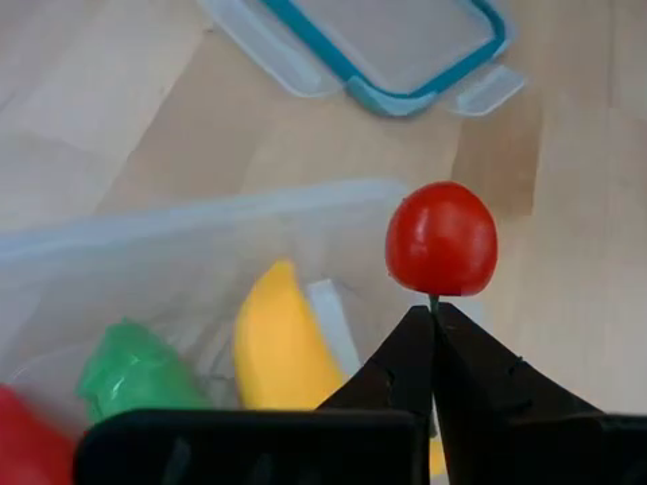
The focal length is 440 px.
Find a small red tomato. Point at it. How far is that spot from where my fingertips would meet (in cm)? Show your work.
Where the fingertips would meet: at (430, 323), depth ≈ 11.0 cm
Small red tomato: at (441, 239), depth ≈ 8.8 cm
Forward = object depth - fingertip depth = 8.8 - 11.0 = -2.2 cm
Right of the fingertips ≈ 0.0 cm
Down from the fingertips ≈ -2.1 cm
Distance = sqrt(forward^2 + right^2 + down^2) = sqrt((-2.2)^2 + 0.0^2 + (-2.1)^2) = 3.0 cm
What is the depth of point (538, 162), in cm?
25.0
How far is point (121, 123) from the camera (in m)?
0.191
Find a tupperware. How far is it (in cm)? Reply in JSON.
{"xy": [157, 243], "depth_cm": 17.6}
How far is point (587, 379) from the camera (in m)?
0.206
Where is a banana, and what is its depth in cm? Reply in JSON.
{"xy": [278, 336], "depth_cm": 14.2}
